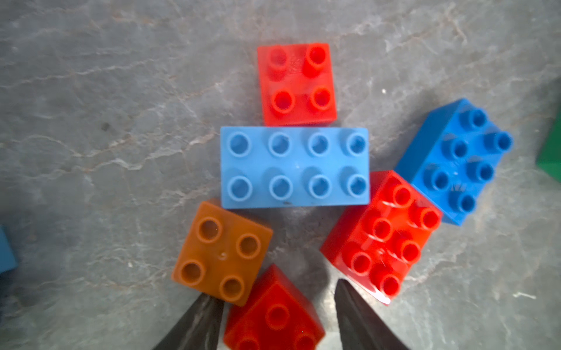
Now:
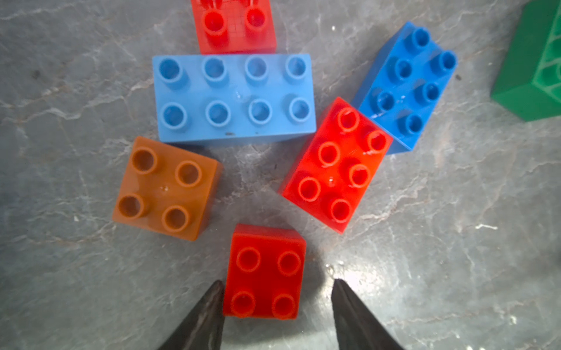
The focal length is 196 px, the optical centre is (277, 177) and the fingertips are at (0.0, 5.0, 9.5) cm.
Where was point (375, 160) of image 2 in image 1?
[425, 236]
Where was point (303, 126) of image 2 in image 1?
[358, 200]
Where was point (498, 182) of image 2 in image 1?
[539, 251]
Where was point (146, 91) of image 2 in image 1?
[203, 146]
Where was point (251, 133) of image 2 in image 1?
[307, 203]
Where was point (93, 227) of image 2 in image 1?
[145, 274]
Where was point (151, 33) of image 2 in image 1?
[212, 91]
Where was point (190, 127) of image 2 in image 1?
[253, 198]
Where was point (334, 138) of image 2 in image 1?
[387, 212]
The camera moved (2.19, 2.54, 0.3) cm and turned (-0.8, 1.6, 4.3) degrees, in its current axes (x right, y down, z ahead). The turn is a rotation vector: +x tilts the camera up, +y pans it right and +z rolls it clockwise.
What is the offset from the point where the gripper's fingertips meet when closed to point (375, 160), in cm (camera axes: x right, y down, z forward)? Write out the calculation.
Same point in image 1: (425, 236)
Lens distortion: small
Corrected for the turn = (425, 236) rotated by (0.8, -1.6, -4.3) degrees = (420, 221)
Disparity in y = 221 - 160 = 61 px
Pixels from centre = 221 - 177 = 44 px
Depth = (focal length × move down - pixels from centre × move ahead) / disparity = (196 × 2.54 - 44 × 0.3) / 61 = (497.84 - 13.2) / 61 = 484.64 / 61 = 7.9 cm
Right of the camera = (x - centre x) × depth / focal length = (375 - 277) × 7.9 / 196 = 4.0 cm
Down from the camera = (y - centre y) × depth / focal length = (160 - 177) × 7.9 / 196 = -0.7 cm
Offset = (right, down, depth) - fingertips = (4.0, -0.7, 7.9) - (0.0, 5.0, 9.5) = (4.0, -5.7, -1.6) cm
Would the fingertips close on that exact spot? no
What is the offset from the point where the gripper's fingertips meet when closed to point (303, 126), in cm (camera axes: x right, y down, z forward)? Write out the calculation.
Same point in image 1: (358, 200)
Lens distortion: small
Corrected for the turn = (358, 200) rotated by (0.8, -1.6, -4.3) degrees = (353, 191)
Disparity in y = 191 - 126 = 65 px
Pixels from centre = 191 - 177 = 14 px
Depth = (focal length × move down - pixels from centre × move ahead) / disparity = (196 × 2.54 - 14 × 0.3) / 65 = (497.84 - 4.2) / 65 = 493.64 / 65 = 7.6 cm
Right of the camera ≈ 1.0 cm
Down from the camera ≈ -1.8 cm
Offset = (right, down, depth) - fingertips = (1.0, -1.8, 7.6) - (0.0, 5.0, 9.5) = (1.0, -6.8, -1.9) cm
Would the fingertips close on that exact spot? no
